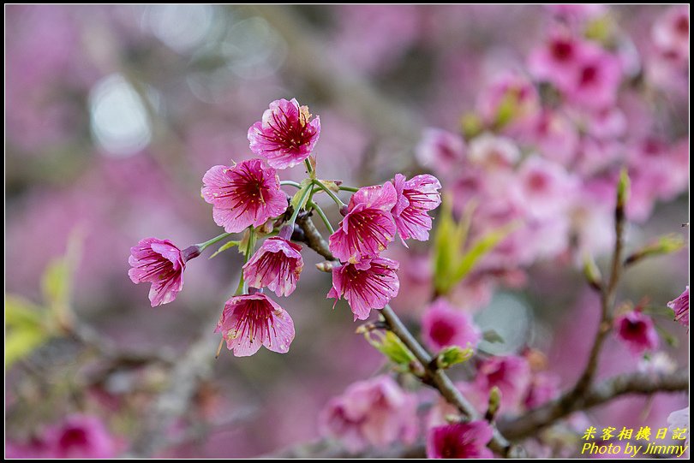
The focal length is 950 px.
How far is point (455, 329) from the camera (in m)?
0.398
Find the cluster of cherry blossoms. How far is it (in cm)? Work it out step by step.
Location: (278, 220)
Edges: (134, 281), (439, 186)
Span in the image = √((439 - 134)² + (281 - 186)²) = 319 px
Real span ≈ 9.7 cm
Distance from the camera = focal length · real span / span in the image = 950 · 9.7 / 319 = 28.9 cm
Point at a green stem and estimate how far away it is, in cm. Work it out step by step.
Location: (245, 259)
Edges: (239, 294), (252, 227)
Span in the image = √((252 - 239)² + (294 - 227)²) = 68 px
Real span ≈ 2.1 cm
Distance from the camera = focal length · real span / span in the image = 950 · 2.1 / 68 = 29.3 cm
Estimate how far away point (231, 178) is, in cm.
28.6
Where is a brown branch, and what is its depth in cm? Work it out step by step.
Location: (413, 346)
Edges: (298, 219), (507, 455)
Span in the image = √((507 - 298)² + (455 - 219)²) = 315 px
Real span ≈ 10.6 cm
Distance from the camera = focal length · real span / span in the image = 950 · 10.6 / 315 = 32.0 cm
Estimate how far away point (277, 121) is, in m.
0.290
